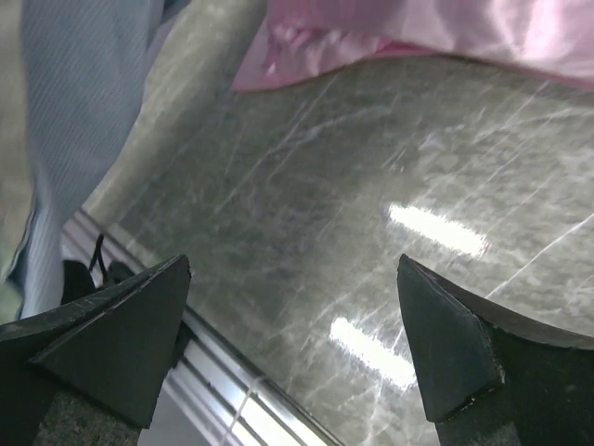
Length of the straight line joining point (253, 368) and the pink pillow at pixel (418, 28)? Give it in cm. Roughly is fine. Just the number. 38
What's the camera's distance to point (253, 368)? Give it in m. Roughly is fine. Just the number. 0.39
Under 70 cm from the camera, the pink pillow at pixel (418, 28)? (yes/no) Yes.
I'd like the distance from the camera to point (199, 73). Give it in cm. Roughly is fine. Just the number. 57
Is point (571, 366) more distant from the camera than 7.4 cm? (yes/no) No.
